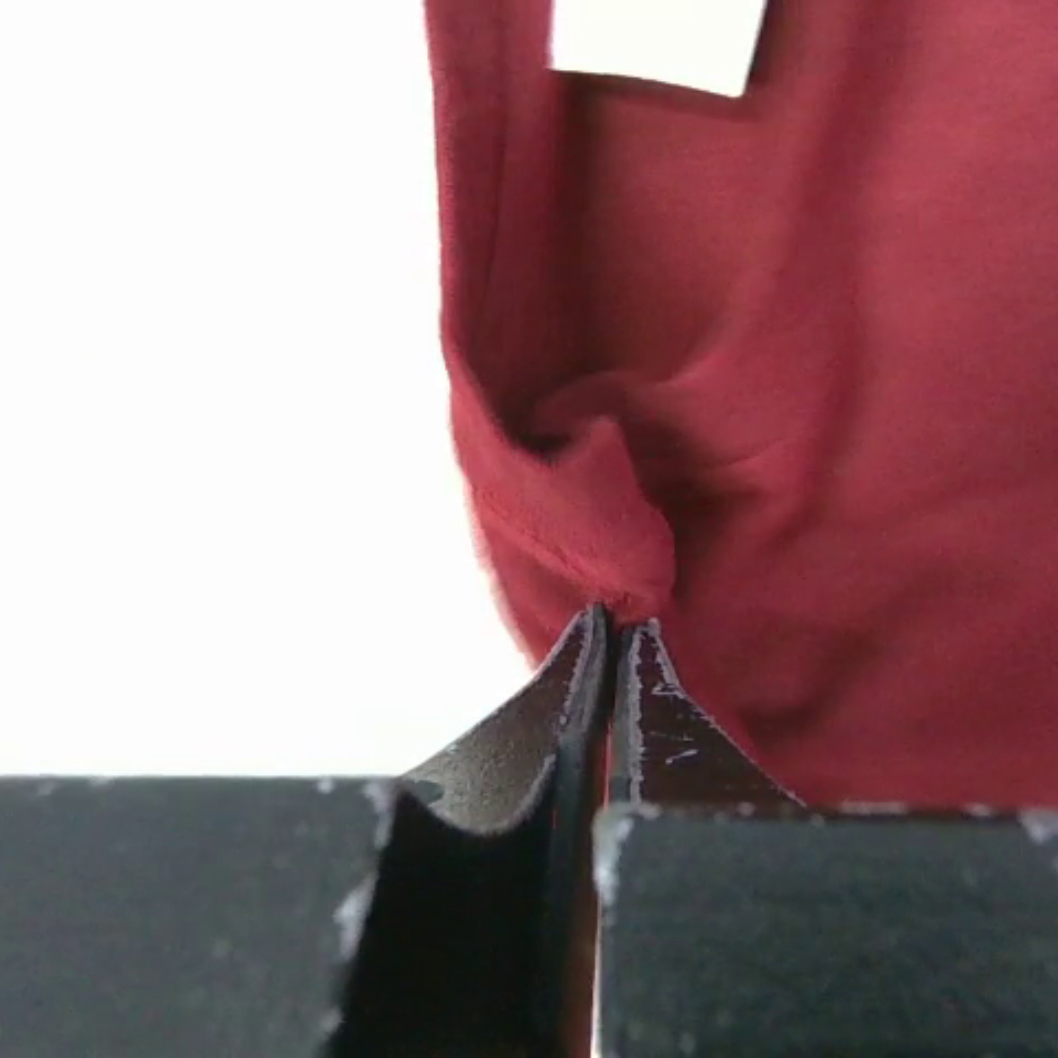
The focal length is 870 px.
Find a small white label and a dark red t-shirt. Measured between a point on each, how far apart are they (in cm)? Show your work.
Small white label: pixel (673, 42), depth ≈ 14.8 cm
Dark red t-shirt: pixel (924, 369), depth ≈ 15.5 cm
Offset in the image plane ≈ 7.1 cm
Depth offset = 15.5 − 14.8 = 0.7 cm
Total distance = √(offset in the image plane² + depth offset²) = √(7.1² + 0.7²) = 7.1 cm
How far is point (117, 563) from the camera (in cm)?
21.2
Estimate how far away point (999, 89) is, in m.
0.14
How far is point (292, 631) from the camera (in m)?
0.20
